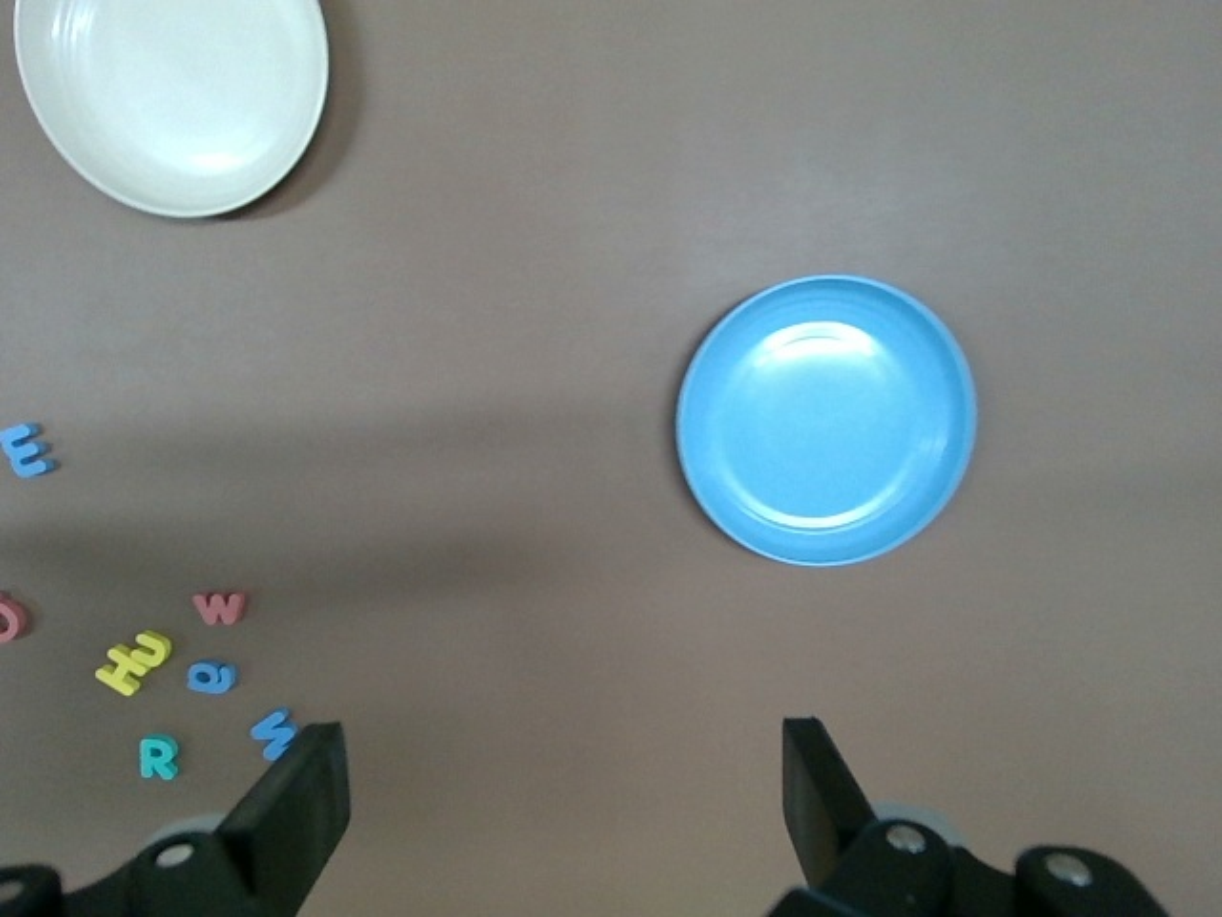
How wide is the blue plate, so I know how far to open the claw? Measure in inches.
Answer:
7.9
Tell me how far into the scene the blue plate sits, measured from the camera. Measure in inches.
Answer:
20.2
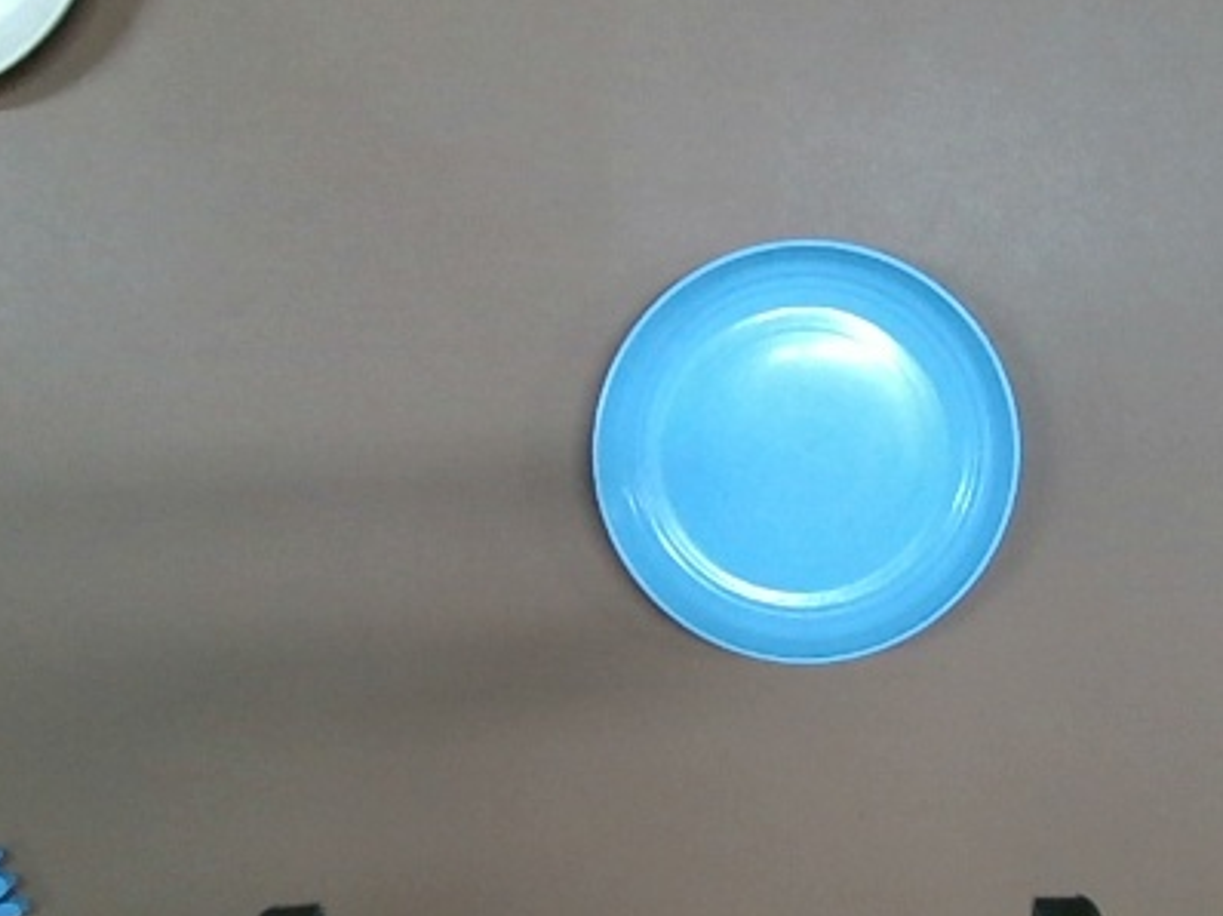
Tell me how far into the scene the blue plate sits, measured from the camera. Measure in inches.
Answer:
22.4
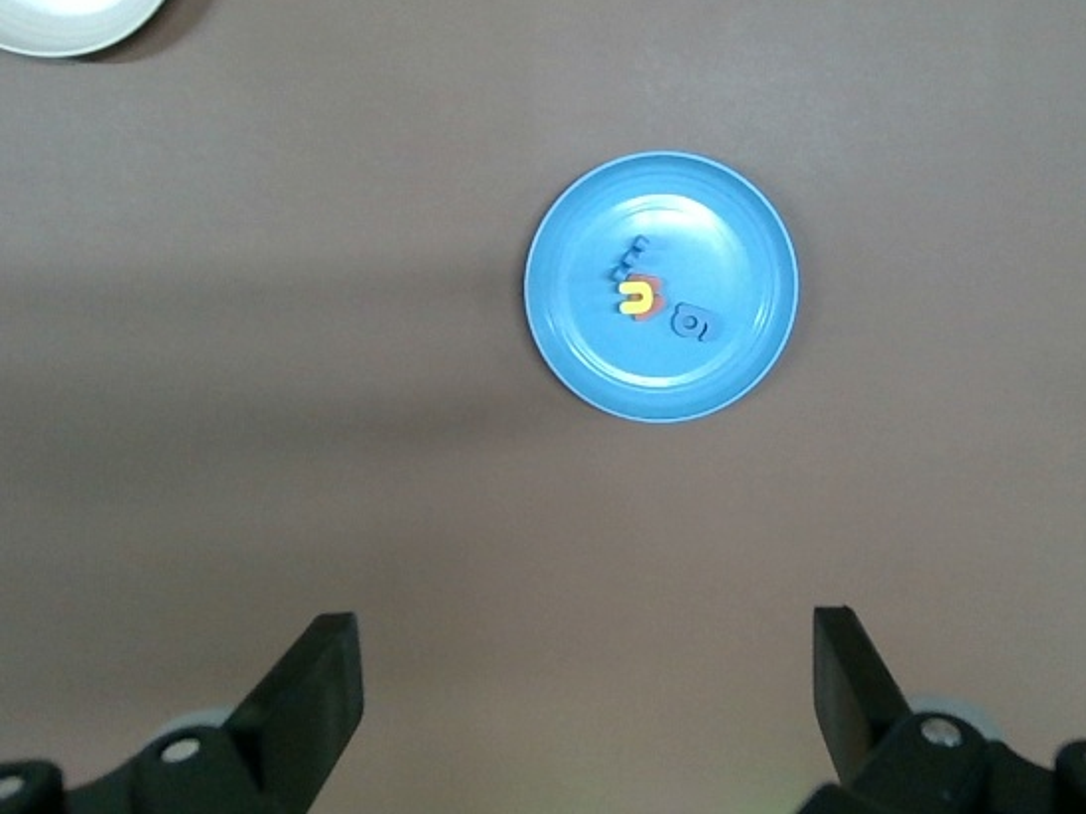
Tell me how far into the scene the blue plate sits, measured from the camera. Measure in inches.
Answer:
22.5
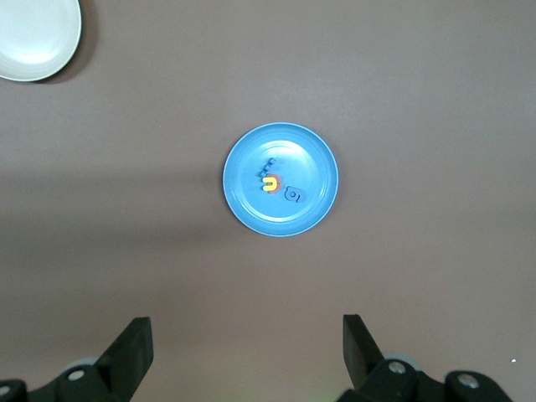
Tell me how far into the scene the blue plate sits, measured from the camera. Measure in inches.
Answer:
22.5
